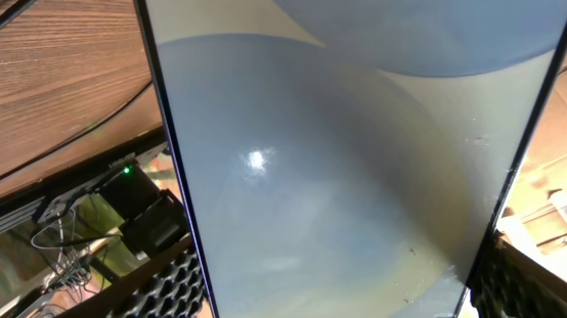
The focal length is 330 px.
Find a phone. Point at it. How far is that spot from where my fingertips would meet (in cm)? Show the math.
Where the fingertips would meet: at (322, 252), depth: about 9.5 cm
Phone: at (356, 63), depth: about 6.3 cm
Forward = object depth - fingertip depth = 6.3 - 9.5 = -3.2 cm
Right of the fingertips: about 0.7 cm
Down from the fingertips: about -4.7 cm
Straight-line distance = sqrt(forward^2 + right^2 + down^2) = sqrt((-3.2)^2 + 0.7^2 + (-4.7)^2) = 5.7 cm
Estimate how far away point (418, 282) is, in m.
0.09
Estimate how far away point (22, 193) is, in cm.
37.4
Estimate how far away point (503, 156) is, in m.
0.07
